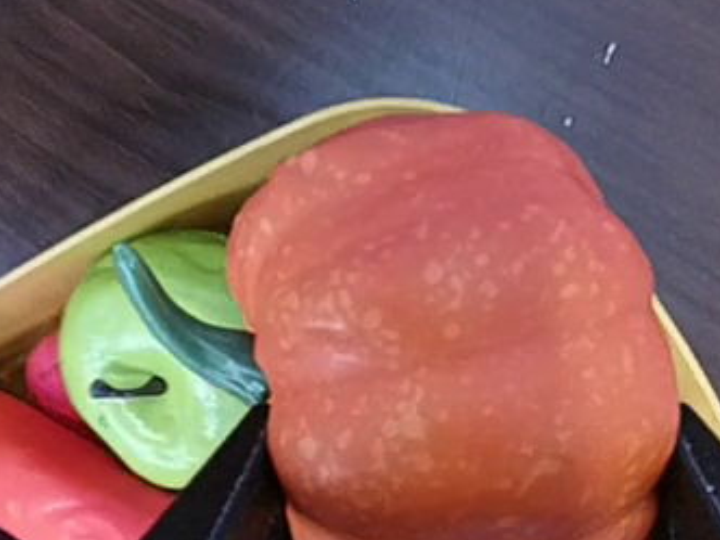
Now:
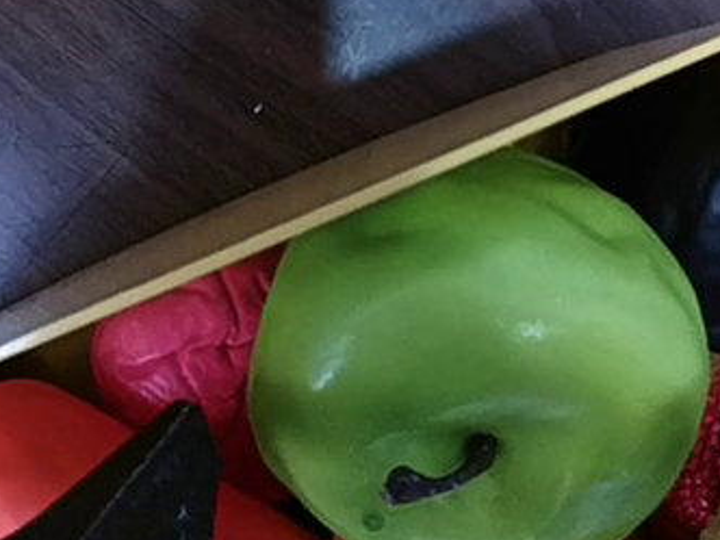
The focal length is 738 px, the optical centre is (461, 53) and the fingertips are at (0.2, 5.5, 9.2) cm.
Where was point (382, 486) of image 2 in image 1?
[89, 389]
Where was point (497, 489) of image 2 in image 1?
[166, 406]
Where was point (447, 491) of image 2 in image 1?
[126, 397]
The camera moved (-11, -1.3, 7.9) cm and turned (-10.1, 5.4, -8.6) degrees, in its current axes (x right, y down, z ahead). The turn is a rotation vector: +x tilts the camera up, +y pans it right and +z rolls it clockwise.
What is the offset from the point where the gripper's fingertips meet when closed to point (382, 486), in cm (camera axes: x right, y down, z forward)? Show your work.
Match in image 1: (89, 389)
Lens distortion: too large to triangulate
Estimated depth: about 8.2 cm
Right of the camera: about -1.0 cm
Down from the camera: about 5.5 cm
From the fingertips = (right, down, depth) - fingertips = (-1.0, 5.5, 8.2) - (0.2, 5.5, 9.2) = (-1.2, 0.0, -1.0) cm
If I closed now, would that point be between the fingertips? yes
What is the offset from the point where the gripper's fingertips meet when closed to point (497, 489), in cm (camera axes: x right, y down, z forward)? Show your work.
Match in image 1: (166, 406)
Lens distortion: too large to triangulate
Estimated depth: about 9.3 cm
Right of the camera: about 0.5 cm
Down from the camera: about 6.2 cm
From the fingertips = (right, down, depth) - fingertips = (0.5, 6.2, 9.3) - (0.2, 5.5, 9.2) = (0.3, 0.7, 0.1) cm
If I closed now, would that point be between the fingertips? yes
